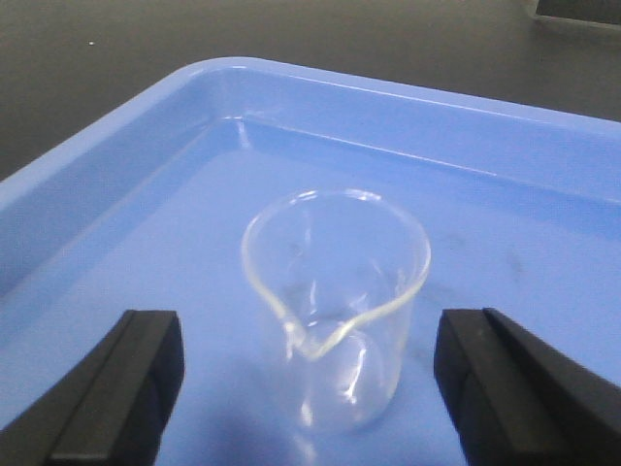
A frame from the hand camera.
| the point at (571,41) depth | 16 inches |
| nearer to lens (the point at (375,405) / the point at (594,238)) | the point at (375,405) |
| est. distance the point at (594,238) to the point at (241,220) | 7 inches |
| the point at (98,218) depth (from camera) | 9 inches |
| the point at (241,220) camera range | 9 inches |
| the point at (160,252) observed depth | 9 inches |
